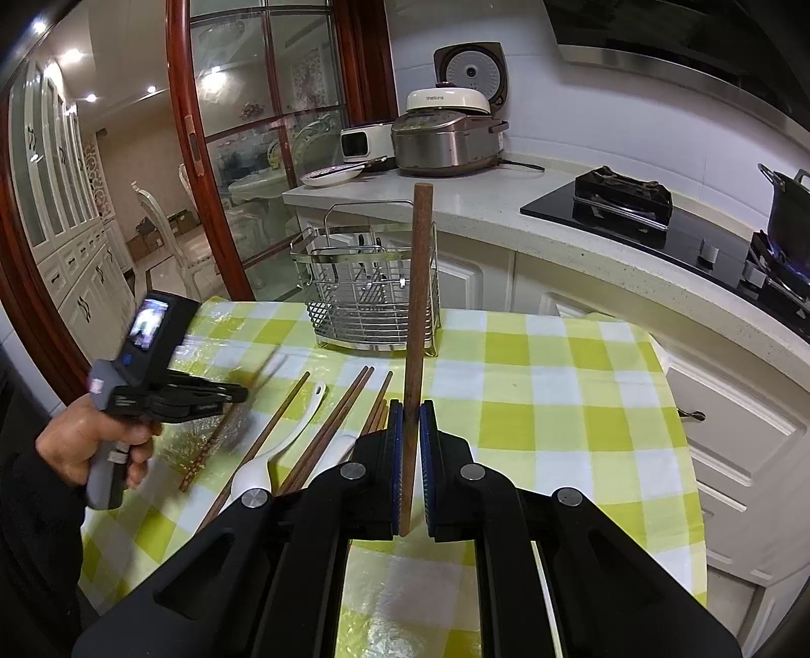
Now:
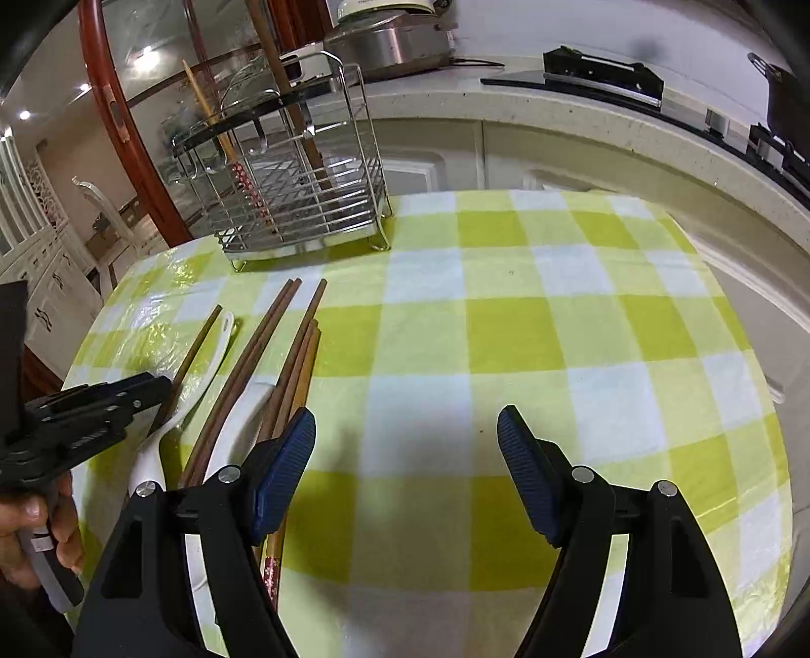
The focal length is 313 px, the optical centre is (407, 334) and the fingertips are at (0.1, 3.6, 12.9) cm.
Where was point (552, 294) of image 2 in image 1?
[538, 403]
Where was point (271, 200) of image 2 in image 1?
[363, 313]
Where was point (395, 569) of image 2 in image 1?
[419, 548]
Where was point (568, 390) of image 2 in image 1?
[534, 463]
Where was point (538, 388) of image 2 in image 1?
[515, 459]
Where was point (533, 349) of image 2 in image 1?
[517, 436]
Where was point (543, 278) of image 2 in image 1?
[534, 391]
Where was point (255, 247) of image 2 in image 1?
[342, 338]
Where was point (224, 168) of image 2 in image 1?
[337, 287]
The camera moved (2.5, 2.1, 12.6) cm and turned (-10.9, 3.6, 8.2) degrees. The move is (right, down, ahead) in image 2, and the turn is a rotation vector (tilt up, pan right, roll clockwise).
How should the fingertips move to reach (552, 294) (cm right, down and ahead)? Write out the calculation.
In image 1: (538, 403)
Lens distortion: too large to triangulate
Depth by eye ≈ 19.6 cm
Right of the camera ≈ 9.9 cm
Down from the camera ≈ -2.7 cm
From the fingertips = (right, down, depth) - fingertips = (9.9, -2.7, 19.6) - (0.1, 3.6, 12.9) = (9.8, -6.3, 6.7) cm
Between the fingers? no
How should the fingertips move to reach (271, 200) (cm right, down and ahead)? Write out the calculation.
In image 1: (363, 313)
Lens distortion: too large to triangulate
Depth by eye ≈ 20.9 cm
Right of the camera ≈ -10.5 cm
Down from the camera ≈ -10.3 cm
From the fingertips = (right, down, depth) - fingertips = (-10.5, -10.3, 20.9) - (0.1, 3.6, 12.9) = (-10.6, -13.9, 8.0) cm
Between the fingers? no
